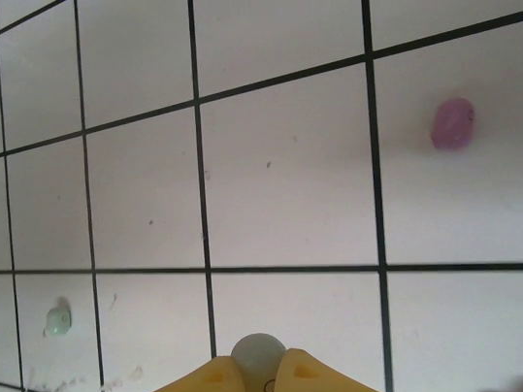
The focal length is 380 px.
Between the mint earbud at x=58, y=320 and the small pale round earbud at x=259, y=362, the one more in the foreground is the small pale round earbud.
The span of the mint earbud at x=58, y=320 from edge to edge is 1.7 centimetres.
